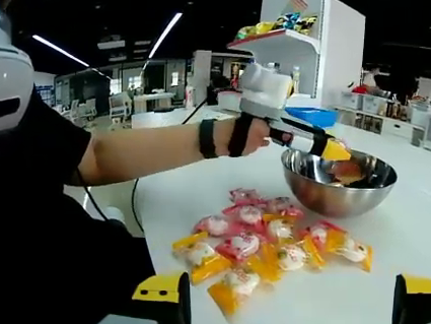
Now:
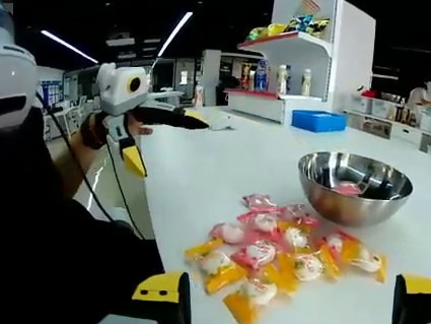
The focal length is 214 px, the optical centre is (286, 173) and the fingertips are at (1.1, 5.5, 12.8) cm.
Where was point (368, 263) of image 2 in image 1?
[353, 253]
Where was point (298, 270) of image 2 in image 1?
[281, 260]
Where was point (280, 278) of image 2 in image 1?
[263, 268]
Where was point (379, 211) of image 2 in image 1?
[364, 202]
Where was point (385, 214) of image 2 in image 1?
[370, 205]
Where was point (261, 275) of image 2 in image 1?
[244, 265]
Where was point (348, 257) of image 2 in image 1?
[332, 247]
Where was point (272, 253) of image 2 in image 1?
[255, 243]
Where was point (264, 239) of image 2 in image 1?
[248, 230]
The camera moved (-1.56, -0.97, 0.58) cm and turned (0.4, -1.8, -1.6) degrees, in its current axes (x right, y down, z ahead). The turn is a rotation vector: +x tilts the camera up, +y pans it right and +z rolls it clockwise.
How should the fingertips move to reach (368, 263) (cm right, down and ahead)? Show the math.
In image 1: (353, 253)
Lens distortion: too large to triangulate
Estimated depth ≈ 24.4 cm
Right of the camera ≈ 10.6 cm
Down from the camera ≈ 11.6 cm
From the fingertips = (right, down, depth) - fingertips = (10.6, 11.6, 24.4) - (1.1, 5.5, 12.8) = (9.5, 6.1, 11.6) cm
Would closing now pinch that exact spot? no
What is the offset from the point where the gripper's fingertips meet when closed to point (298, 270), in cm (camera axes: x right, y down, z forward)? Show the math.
In image 1: (281, 260)
Lens distortion: too large to triangulate
Estimated depth ≈ 23.3 cm
Right of the camera ≈ 1.4 cm
Down from the camera ≈ 11.4 cm
From the fingertips = (right, down, depth) - fingertips = (1.4, 11.4, 23.3) - (1.1, 5.5, 12.8) = (0.3, 5.9, 10.5) cm
Would closing now pinch that exact spot? no
